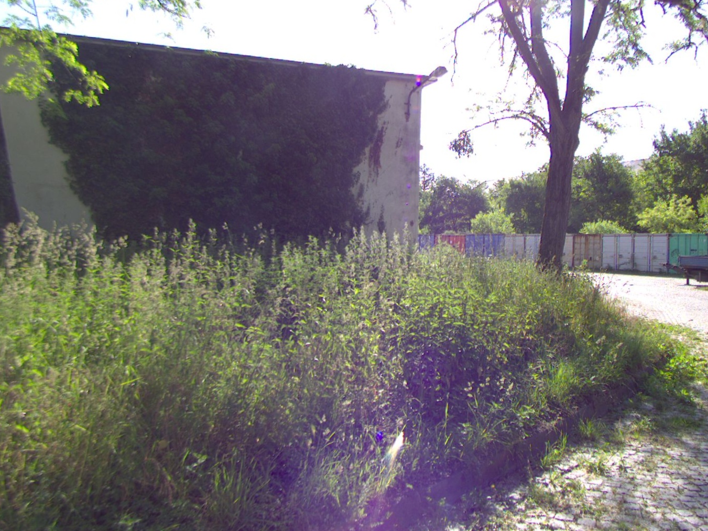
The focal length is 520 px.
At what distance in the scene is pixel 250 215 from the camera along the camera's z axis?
1161cm

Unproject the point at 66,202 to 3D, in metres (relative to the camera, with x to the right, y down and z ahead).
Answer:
(-5.33, -1.14, 10.17)

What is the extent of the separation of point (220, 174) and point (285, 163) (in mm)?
1590

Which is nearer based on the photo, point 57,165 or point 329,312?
point 329,312

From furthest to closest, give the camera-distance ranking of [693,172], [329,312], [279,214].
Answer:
[693,172], [279,214], [329,312]

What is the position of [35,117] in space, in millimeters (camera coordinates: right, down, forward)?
(-5712, -2580, 9843)

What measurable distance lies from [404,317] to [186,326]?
6.44ft

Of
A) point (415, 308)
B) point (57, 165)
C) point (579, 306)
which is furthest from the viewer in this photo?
point (57, 165)

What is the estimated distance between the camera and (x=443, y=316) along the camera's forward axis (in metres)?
5.52

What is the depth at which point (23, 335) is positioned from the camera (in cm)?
356

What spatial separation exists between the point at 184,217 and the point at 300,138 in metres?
3.04

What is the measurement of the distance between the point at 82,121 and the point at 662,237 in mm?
32909

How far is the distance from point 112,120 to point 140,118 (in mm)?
507

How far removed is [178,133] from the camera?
10.8 metres

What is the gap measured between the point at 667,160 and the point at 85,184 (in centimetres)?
5386

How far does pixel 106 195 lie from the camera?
34.3 ft

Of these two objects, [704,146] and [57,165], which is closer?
[57,165]

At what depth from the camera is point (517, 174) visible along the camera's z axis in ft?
240

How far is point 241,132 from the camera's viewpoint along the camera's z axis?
11.5 m

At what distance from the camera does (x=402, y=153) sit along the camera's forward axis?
532 inches

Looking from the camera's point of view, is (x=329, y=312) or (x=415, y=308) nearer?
(x=329, y=312)

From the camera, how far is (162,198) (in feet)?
35.5

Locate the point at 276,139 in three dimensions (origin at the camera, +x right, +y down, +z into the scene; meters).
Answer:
(-1.72, -2.74, 11.87)
